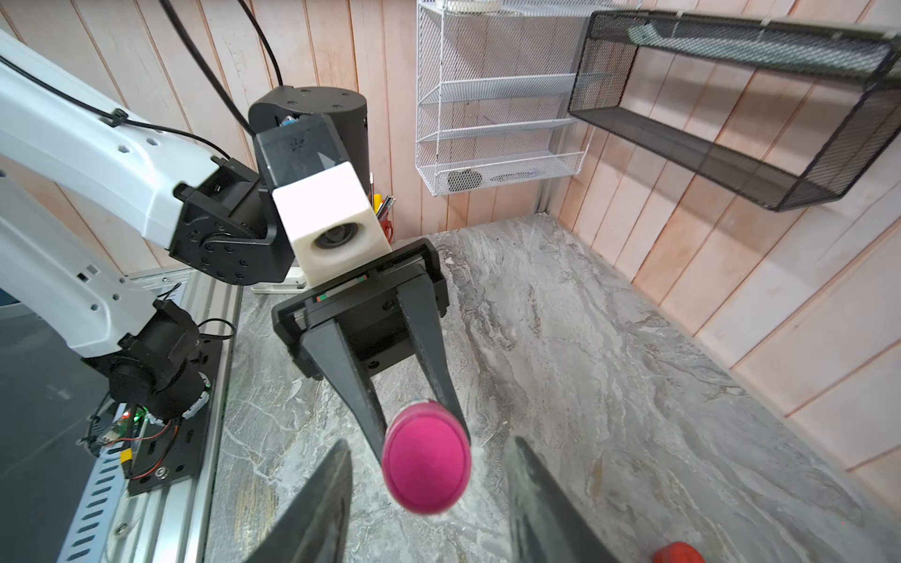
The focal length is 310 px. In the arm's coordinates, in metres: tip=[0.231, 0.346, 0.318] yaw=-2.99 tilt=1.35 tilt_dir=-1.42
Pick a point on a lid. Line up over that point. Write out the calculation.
Lid: pixel (425, 467)
Where the gripper would land: (433, 483)
Gap right in the picture ≈ -0.003 m
Gap up in the picture ≈ 0.003 m
Picture right, in the arm's axes = (cos(yaw), sin(yaw)) = (cos(-2.99), sin(-2.99)) = (-0.989, -0.151)
Picture up, in the arm's axes = (-sin(yaw), cos(yaw)) = (0.151, -0.989)
Move = gap right × picture right + gap up × picture up = -0.003 × (-0.989, -0.151) + 0.003 × (0.151, -0.989) = (0.003, -0.003) m
Target = tip + move = (0.231, 0.346) + (0.003, -0.003) = (0.234, 0.343) m
Distance to move = √(0.003² + (-0.003)²) = 0.004 m
Lined up to begin with (within 0.02 m)? 0.004 < 0.02, so yes
